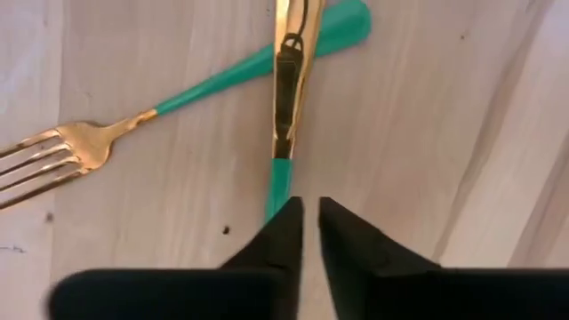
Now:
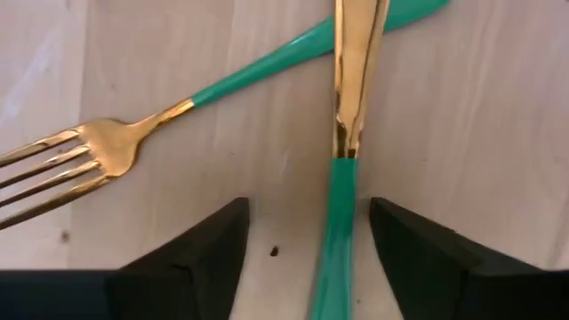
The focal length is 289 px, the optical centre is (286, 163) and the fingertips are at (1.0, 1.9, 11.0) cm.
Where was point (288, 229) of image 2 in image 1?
[236, 214]
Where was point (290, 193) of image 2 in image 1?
[237, 186]
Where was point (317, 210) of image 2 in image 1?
[258, 199]
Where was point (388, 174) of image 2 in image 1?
[317, 171]
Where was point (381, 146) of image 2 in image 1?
[312, 149]
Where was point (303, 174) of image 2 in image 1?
[248, 171]
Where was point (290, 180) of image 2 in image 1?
[237, 175]
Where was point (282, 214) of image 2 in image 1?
[231, 203]
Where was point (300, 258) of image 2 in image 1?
[244, 236]
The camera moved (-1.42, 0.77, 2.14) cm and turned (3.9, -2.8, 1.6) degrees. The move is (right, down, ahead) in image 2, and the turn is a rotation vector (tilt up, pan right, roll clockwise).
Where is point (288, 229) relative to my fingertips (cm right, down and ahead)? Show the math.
Match in image 1: (236, 214)
Lens distortion: small
Corrected for the turn = (236, 214) rotated by (-3.9, 2.8, -1.6) degrees = (252, 235)
Parallax in x = 252 - 288 = -36 px
Pixels from centre = 252 - 286 = -34 px
Depth = (focal length · move right - pixels from centre · move ahead) / parallax = (289 · (-1.42) - (-34) · 2.14) / (-36) = (-410.38 - (-72.76)) / (-36) = -337.62 / (-36) = 9.4 cm
Right of the camera = (x - centre x) · depth / focal length = (288 - 286) · 9.4 / 289 = 0.1 cm
Down from the camera = (y - centre y) · depth / focal length = (229 - 163) · 9.4 / 289 = 2.1 cm
Offset = (right, down, depth) - fingertips = (0.1, 2.1, 9.4) - (1.0, 1.9, 11.0) = (-0.9, 0.2, -1.6) cm
Would closing now pinch that exact spot? yes
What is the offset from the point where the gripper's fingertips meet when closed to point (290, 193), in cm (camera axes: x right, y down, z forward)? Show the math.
Match in image 1: (237, 186)
Lens distortion: small
Corrected for the turn = (237, 186) rotated by (-3.9, 2.8, -1.6) degrees = (252, 207)
Parallax in x = 252 - 290 = -38 px
Pixels from centre = 252 - 286 = -34 px
Depth = (focal length · move right - pixels from centre · move ahead) / parallax = (289 · (-1.42) - (-34) · 2.14) / (-38) = (-410.38 - (-72.76)) / (-38) = -337.62 / (-38) = 8.9 cm
Right of the camera = (x - centre x) · depth / focal length = (290 - 286) · 8.9 / 289 = 0.1 cm
Down from the camera = (y - centre y) · depth / focal length = (193 - 163) · 8.9 / 289 = 0.9 cm
Offset = (right, down, depth) - fingertips = (0.1, 0.9, 8.9) - (1.0, 1.9, 11.0) = (-0.9, -1.0, -2.1) cm
Would closing now pinch that exact spot? maybe
